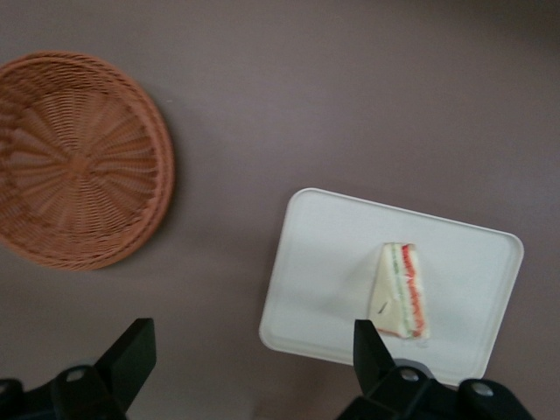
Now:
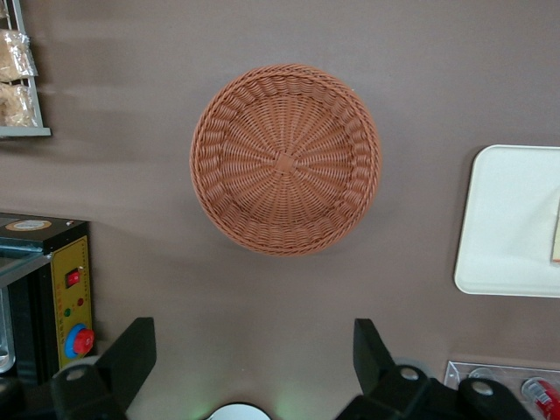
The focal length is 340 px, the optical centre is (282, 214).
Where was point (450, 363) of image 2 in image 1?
out of view
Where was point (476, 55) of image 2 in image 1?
[301, 91]
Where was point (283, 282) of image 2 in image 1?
[69, 301]
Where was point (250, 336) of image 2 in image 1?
[21, 361]
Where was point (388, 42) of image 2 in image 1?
[211, 59]
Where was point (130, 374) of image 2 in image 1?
on the gripper
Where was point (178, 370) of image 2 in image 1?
out of view
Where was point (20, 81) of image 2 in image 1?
out of view
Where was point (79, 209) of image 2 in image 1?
out of view
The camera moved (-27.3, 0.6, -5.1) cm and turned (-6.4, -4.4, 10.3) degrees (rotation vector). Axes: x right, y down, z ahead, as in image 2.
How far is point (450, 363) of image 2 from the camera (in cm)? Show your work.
Same point in image 1: out of view, so can't triangulate
Depth ≈ 65.3 cm
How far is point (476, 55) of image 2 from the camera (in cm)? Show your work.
Same point in image 1: (301, 91)
Lens distortion: small
With the camera's turn undone = (301, 91) rotated by (6.4, 4.4, -10.3) degrees = (302, 42)
Disparity in x = 302 - 476 = -174 px
Pixels from centre = 302 - 282 = 20 px
Depth = (focal length * move right - pixels from centre * move ahead) / disparity = (340 * (-27.3) - 20 * (-5.1)) / (-174) = (-9282 - (-102)) / (-174) = -9180 / (-174) = 52.8 cm
